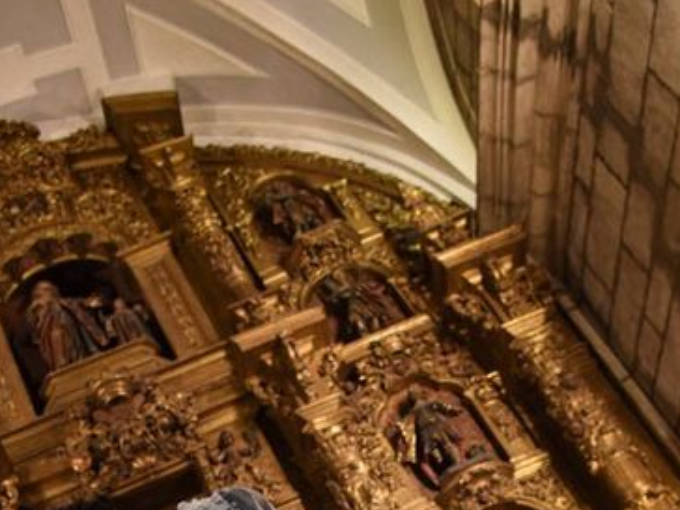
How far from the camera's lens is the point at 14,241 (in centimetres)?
1090

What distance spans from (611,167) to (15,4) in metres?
5.15

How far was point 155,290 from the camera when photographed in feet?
34.7

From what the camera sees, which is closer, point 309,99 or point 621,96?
point 621,96

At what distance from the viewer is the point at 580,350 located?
924 centimetres

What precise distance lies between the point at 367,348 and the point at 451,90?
251 centimetres

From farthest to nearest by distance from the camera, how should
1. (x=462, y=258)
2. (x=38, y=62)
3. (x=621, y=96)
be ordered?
(x=38, y=62)
(x=462, y=258)
(x=621, y=96)

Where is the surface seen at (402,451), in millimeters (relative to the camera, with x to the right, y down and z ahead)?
(396, 1243, 9119)

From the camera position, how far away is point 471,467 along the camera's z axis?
8841mm

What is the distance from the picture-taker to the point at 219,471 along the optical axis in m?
9.15

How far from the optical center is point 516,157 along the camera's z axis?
9.45 metres

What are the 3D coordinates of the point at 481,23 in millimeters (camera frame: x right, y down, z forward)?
(875, -1438, 9008)

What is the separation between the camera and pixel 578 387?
8.93 m

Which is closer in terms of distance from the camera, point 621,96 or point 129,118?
point 621,96

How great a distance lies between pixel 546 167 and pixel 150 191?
11.6 ft

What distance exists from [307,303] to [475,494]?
2.04m

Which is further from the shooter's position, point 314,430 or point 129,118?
point 129,118

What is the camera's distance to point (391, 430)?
9.24 m

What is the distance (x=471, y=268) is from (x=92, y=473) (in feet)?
9.41

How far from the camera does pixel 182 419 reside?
9.33m

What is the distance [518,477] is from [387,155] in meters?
3.41

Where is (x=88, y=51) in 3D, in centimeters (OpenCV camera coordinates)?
(-203, -165, 1163)

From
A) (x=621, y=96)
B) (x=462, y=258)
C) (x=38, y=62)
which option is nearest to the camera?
(x=621, y=96)
